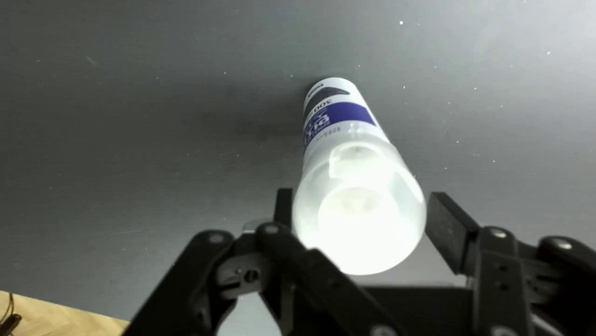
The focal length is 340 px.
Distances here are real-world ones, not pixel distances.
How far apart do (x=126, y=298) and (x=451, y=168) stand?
0.457 metres

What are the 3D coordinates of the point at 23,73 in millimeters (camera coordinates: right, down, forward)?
(-275, -95, 340)

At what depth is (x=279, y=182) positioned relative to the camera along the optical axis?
39.1 cm

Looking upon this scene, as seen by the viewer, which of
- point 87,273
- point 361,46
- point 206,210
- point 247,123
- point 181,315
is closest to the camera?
point 181,315

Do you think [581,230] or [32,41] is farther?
[581,230]

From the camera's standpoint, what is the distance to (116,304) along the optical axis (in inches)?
18.92

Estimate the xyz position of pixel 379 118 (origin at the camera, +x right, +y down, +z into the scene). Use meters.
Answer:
(0.083, -0.054, 0.357)

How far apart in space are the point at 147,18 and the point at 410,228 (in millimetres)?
302

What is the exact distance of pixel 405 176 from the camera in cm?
15.2

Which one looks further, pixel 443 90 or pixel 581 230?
pixel 581 230

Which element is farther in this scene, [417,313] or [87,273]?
[87,273]

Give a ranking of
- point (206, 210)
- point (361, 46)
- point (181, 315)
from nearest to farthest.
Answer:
point (181, 315) → point (361, 46) → point (206, 210)

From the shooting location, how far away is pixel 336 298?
0.081m

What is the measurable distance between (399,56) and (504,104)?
0.401ft

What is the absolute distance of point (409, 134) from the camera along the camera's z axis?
14.32 inches

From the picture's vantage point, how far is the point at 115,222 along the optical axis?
41.8 centimetres

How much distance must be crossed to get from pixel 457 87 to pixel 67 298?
1.850ft

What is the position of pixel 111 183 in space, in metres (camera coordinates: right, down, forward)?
(-0.217, 0.016, 0.394)

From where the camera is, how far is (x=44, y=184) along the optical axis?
15.57 inches

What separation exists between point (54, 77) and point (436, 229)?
1.242ft

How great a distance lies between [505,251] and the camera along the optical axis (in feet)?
0.362

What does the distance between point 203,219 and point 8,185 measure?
0.227 m

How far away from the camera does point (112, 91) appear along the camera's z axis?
1.138 ft
